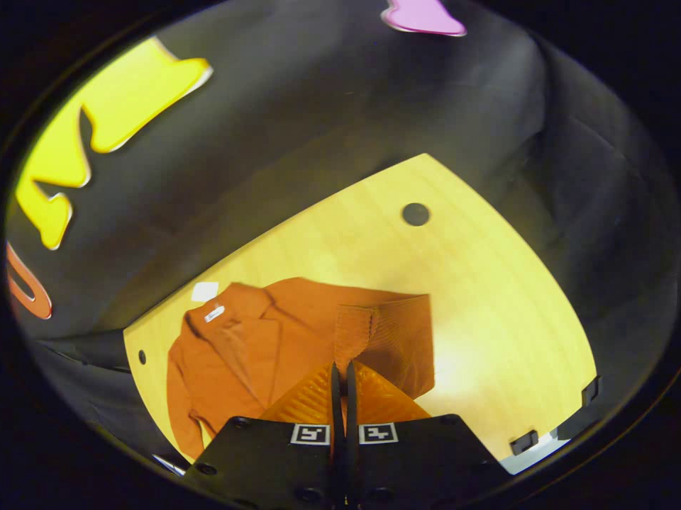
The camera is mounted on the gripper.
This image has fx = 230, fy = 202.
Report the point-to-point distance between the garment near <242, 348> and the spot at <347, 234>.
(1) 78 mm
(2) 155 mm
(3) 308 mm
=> (3)
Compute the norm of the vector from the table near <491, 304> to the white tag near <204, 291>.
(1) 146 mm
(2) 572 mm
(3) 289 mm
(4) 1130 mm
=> (2)
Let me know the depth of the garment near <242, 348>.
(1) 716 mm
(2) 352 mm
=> (2)
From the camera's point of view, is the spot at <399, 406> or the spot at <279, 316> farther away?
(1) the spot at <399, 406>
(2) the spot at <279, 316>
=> (2)
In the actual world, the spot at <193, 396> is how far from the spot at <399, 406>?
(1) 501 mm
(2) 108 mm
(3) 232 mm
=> (1)
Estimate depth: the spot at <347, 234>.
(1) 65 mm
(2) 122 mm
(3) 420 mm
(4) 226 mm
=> (3)
